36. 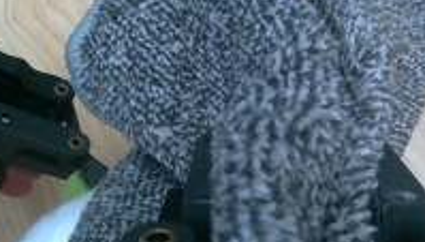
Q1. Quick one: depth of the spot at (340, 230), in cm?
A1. 7.7

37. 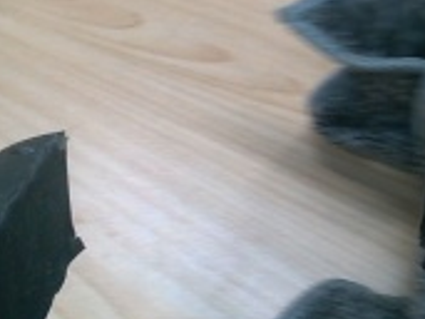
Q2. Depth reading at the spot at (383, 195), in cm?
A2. 19.0

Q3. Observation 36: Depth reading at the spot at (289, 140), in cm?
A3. 8.0

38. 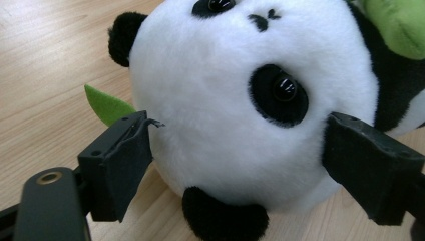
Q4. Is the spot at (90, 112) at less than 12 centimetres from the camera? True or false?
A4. False.

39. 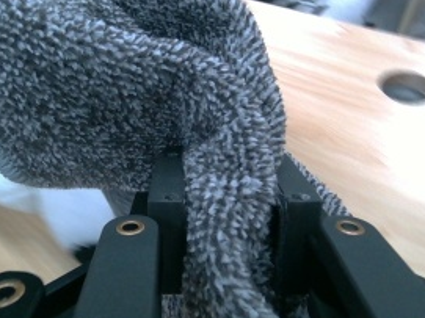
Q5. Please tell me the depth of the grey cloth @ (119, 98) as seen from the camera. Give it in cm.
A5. 9.3

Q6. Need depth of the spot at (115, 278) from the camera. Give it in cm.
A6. 5.8

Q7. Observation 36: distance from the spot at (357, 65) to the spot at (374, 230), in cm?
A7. 3.5

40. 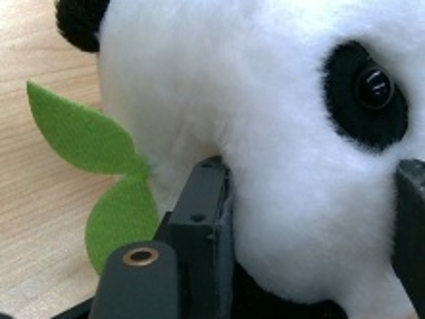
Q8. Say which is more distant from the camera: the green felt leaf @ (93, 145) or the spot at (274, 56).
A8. green felt leaf @ (93, 145)

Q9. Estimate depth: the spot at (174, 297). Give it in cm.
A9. 6.1

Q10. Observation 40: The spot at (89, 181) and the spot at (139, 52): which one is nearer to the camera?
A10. spot at (139, 52)

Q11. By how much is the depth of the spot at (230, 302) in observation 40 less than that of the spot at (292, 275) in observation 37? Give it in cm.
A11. 8.6

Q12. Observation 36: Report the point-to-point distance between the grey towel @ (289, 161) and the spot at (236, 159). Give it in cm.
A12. 0.9

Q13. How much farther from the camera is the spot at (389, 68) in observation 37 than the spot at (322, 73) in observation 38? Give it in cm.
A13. 8.2

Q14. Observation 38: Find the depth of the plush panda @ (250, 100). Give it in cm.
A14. 9.0

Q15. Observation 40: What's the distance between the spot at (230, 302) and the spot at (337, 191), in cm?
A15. 3.9

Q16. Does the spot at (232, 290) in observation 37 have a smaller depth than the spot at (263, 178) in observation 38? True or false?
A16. False.

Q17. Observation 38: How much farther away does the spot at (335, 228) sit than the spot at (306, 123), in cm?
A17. 6.9

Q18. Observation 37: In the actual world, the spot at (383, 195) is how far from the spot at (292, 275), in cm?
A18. 4.4

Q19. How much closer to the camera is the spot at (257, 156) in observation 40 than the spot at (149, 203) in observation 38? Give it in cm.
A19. 2.6

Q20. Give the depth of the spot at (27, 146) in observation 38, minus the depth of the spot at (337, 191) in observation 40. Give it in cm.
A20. 3.1

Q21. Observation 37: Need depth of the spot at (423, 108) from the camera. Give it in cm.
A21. 16.6

